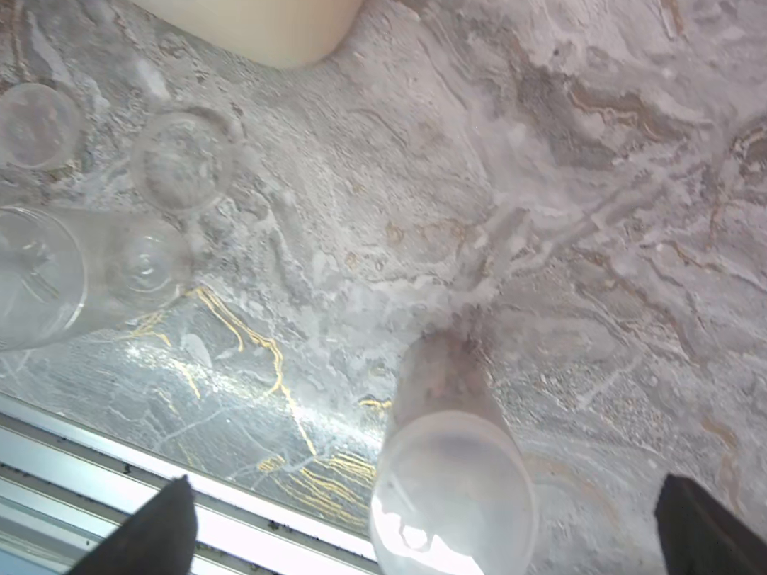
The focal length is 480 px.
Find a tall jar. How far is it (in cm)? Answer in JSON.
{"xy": [448, 484], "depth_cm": 15.1}
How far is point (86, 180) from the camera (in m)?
0.334
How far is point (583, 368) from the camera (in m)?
0.331
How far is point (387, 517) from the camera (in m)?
0.152
